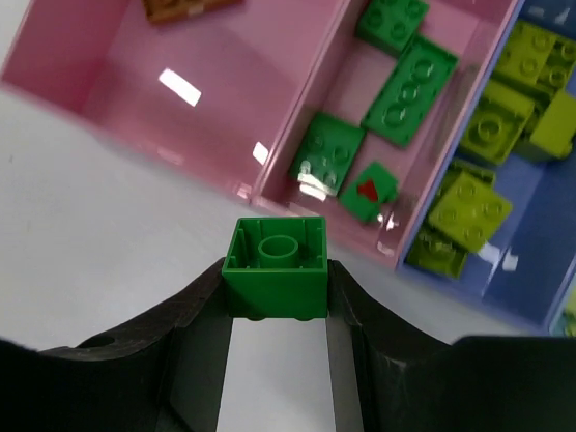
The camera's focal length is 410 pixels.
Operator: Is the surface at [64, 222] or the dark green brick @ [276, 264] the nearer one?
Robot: The dark green brick @ [276, 264]
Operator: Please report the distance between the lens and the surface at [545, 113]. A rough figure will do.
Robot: 0.22 m
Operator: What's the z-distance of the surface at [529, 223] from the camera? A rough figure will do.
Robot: 0.23 m
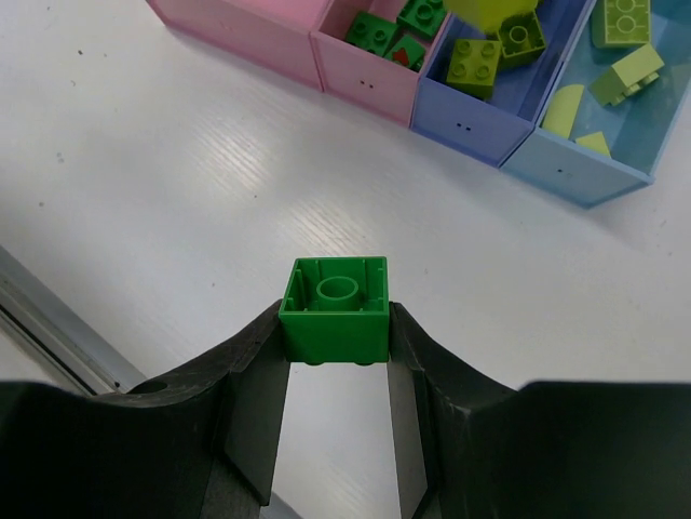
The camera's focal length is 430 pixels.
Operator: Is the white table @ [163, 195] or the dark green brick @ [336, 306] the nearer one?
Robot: The dark green brick
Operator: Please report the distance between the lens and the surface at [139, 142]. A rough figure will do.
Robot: 0.34 m
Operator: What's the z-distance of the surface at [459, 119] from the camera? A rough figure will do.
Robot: 0.28 m
